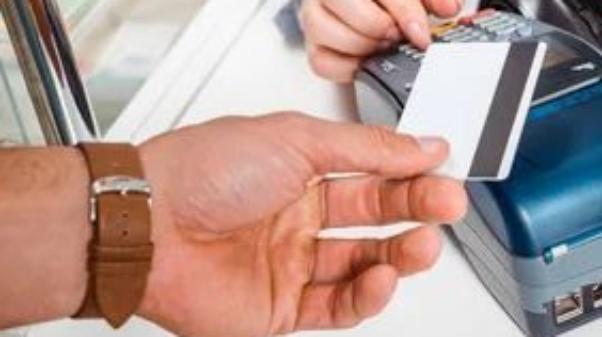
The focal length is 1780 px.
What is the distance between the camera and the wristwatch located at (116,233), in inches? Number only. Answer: 25.8
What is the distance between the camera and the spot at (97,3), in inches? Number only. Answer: 37.1
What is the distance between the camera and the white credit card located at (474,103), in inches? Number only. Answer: 27.7
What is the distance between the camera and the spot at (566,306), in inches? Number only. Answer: 27.0
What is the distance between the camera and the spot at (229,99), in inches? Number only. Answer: 33.7
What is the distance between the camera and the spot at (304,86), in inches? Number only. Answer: 33.5
